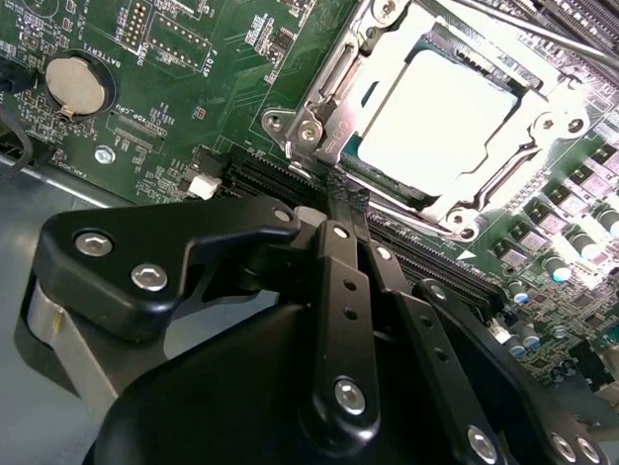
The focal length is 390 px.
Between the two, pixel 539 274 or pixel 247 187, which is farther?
pixel 539 274

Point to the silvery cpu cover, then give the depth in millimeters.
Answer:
(532, 129), 137 millimeters

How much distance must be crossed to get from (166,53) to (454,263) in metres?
0.145

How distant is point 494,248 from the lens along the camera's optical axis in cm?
17.2

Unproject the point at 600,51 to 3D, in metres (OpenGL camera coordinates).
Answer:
(0.094, 0.059, -0.126)

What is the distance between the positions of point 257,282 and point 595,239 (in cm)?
14.7

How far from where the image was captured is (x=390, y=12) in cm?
11.8

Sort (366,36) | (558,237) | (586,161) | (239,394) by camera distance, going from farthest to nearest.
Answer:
(558,237) > (586,161) > (366,36) > (239,394)

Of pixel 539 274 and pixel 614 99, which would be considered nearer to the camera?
pixel 614 99

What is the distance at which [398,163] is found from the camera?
14.3 centimetres

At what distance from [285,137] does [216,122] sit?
2.6 centimetres

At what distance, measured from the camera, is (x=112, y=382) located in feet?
0.205

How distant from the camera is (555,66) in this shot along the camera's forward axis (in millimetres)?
129

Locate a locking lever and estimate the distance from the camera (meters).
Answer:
[539, 35], 0.124 meters

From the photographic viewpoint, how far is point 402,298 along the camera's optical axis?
98 millimetres

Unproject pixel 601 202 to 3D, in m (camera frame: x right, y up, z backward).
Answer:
(0.119, 0.012, -0.158)

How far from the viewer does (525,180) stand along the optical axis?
15.4cm

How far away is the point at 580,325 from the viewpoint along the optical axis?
198 millimetres
